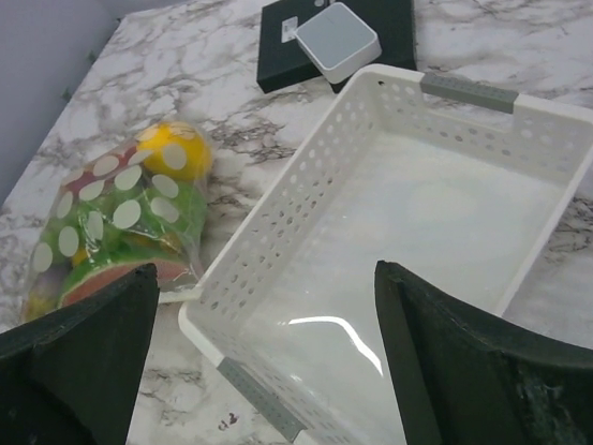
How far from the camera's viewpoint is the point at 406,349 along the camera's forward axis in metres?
0.114

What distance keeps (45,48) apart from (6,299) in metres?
0.503

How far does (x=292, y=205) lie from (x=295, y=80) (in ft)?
0.733

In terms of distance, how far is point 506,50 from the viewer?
17.45 inches

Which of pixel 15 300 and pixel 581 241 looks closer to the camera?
pixel 581 241

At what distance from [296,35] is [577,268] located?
15.59 inches

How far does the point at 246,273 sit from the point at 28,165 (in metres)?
0.585

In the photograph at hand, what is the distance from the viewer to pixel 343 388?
0.349 meters

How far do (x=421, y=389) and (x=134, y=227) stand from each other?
0.326 m

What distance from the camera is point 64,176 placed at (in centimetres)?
67.5

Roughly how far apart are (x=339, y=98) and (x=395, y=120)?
7.3cm

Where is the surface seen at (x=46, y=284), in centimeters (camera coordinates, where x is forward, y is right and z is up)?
(41.5, -25.3, -6.3)

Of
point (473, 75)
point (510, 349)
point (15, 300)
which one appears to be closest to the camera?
point (510, 349)

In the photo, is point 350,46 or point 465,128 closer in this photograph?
point 465,128

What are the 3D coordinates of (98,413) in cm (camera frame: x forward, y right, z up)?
(9.8, -4.7, -4.5)

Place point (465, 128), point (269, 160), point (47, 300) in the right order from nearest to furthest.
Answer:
point (465, 128) → point (47, 300) → point (269, 160)

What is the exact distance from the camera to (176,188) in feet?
1.377

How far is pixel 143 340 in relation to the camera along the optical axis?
0.129 meters

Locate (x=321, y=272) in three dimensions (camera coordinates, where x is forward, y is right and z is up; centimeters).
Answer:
(40.7, 2.3, -4.8)

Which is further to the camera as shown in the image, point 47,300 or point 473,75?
point 473,75

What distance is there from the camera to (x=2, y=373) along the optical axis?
6.6 cm

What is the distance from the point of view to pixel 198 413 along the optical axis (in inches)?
15.49

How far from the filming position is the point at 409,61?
459 millimetres
